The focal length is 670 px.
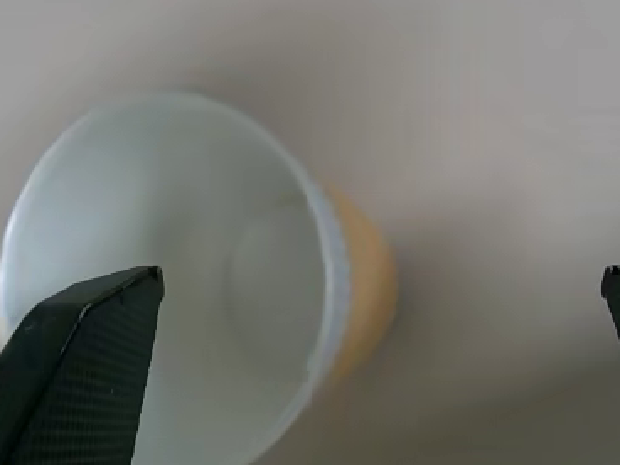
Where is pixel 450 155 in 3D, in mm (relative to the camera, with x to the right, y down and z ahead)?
(41, -22, 194)

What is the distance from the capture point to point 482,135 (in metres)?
0.191

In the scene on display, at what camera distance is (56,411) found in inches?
2.59

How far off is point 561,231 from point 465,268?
1.10 inches

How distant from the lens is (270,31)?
0.218m

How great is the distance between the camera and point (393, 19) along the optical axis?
0.203 m

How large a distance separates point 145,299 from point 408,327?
0.111m

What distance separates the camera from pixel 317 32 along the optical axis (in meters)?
0.212

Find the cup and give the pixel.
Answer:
[192,282]

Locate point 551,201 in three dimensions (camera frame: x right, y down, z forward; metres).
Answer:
(0.067, -0.009, 0.183)

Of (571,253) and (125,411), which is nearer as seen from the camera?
(125,411)

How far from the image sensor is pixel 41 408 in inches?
2.49

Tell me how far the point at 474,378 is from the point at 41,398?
5.54 inches

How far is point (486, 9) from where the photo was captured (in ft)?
0.634

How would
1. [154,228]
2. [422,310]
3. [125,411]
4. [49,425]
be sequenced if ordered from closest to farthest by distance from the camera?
1. [49,425]
2. [125,411]
3. [154,228]
4. [422,310]

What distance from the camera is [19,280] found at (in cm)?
13.4

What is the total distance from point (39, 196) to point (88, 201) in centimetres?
1.1
